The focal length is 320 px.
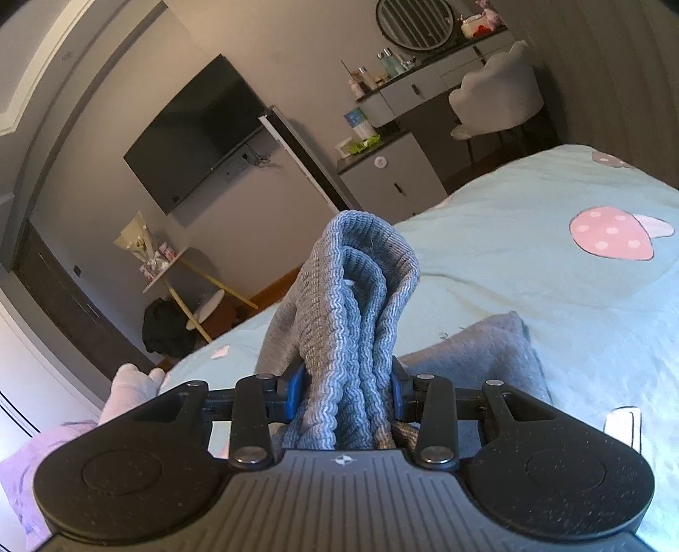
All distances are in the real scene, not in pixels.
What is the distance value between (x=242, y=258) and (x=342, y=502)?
219.0cm

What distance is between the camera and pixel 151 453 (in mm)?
50

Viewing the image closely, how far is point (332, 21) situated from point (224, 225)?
144.8cm

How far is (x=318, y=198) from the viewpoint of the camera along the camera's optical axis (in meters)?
1.895

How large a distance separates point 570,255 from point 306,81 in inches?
65.49

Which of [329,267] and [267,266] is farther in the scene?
[267,266]

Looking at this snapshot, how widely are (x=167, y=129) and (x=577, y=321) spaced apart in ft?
6.931

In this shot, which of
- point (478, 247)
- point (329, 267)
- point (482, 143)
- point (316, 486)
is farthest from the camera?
point (482, 143)

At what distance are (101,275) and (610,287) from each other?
3010mm

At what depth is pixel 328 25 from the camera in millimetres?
1290

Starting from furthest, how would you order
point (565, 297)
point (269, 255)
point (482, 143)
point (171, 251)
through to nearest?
1. point (269, 255)
2. point (171, 251)
3. point (482, 143)
4. point (565, 297)

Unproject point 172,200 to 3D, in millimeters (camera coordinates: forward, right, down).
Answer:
(1791, -1128, -572)

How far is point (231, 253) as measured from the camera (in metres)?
2.084

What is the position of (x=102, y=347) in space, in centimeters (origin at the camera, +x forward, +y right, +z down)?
(240.7, -239.1, 57.9)

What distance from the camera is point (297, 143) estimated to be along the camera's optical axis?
4.926 ft

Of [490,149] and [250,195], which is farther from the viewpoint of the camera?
[250,195]

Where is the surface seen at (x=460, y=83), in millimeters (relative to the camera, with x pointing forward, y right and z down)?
(1166, 524, -942)

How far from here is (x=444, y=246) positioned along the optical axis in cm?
52.5

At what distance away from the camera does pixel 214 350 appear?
2.597 feet

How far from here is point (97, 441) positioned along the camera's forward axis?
48mm

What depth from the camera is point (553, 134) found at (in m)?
1.296

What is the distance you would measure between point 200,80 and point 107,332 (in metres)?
2.329

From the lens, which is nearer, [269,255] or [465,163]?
[465,163]
